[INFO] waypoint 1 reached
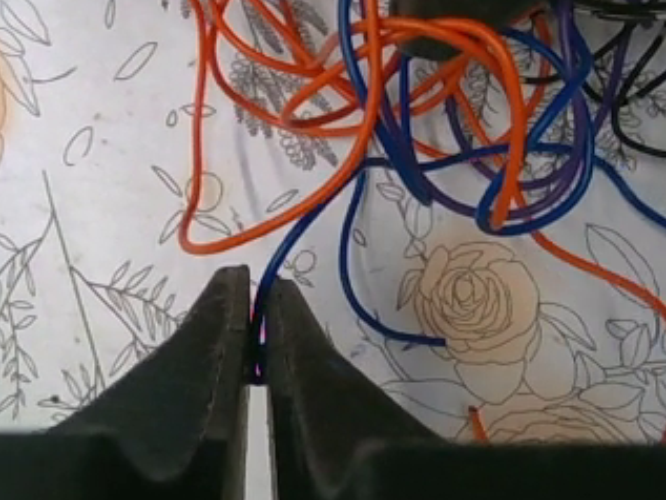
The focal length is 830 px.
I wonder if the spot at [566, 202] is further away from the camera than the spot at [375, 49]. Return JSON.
{"result": true}

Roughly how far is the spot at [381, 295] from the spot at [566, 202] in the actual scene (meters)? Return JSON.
{"result_m": 0.04}

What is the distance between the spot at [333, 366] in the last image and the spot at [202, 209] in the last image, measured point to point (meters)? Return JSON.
{"result_m": 0.10}

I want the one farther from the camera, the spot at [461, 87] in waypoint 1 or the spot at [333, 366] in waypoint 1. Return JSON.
{"result": "spot at [461, 87] in waypoint 1"}

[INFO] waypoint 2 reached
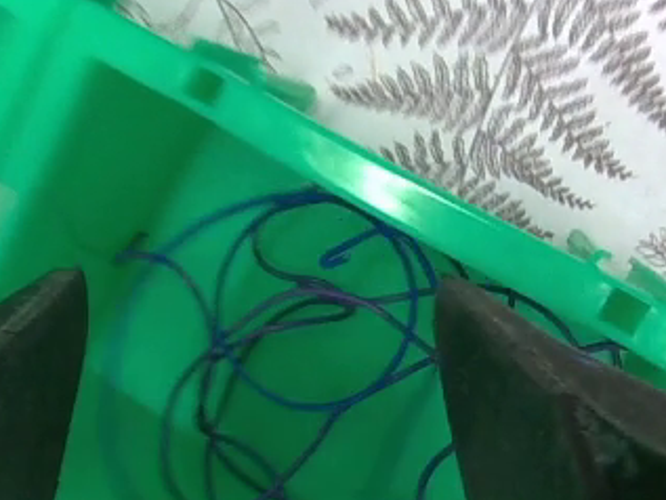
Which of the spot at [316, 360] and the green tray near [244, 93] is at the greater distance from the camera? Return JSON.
{"result": "spot at [316, 360]"}

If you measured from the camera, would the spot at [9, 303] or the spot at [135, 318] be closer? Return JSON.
{"result": "spot at [9, 303]"}

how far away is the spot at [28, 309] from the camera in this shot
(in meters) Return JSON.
{"result_m": 0.12}

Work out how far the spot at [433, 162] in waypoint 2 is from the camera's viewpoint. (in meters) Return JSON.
{"result_m": 0.23}

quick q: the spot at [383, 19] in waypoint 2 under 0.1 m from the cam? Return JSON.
{"result": false}

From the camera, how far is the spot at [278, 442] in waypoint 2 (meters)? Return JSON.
{"result_m": 0.25}

